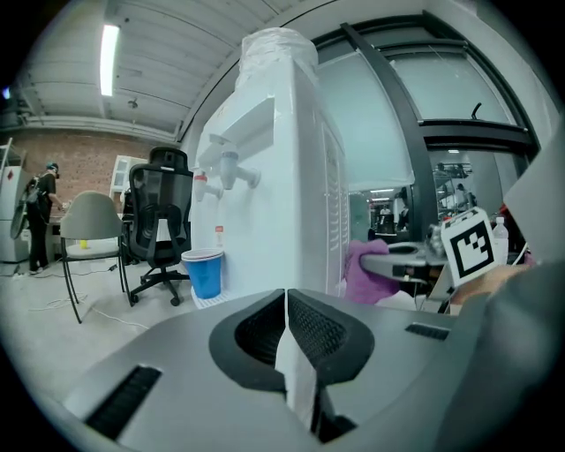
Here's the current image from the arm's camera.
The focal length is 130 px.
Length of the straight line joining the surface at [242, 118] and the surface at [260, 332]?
A string stretched from the surface at [242, 118] to the surface at [260, 332] would measure 25 centimeters.
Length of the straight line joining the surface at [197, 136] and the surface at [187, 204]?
A string stretched from the surface at [197, 136] to the surface at [187, 204] would measure 186 centimeters.
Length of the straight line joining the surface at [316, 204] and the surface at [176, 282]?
A string stretched from the surface at [316, 204] to the surface at [176, 282] would measure 157 centimeters.
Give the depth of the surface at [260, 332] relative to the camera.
The camera is separated from the surface at [260, 332] by 7 centimeters.
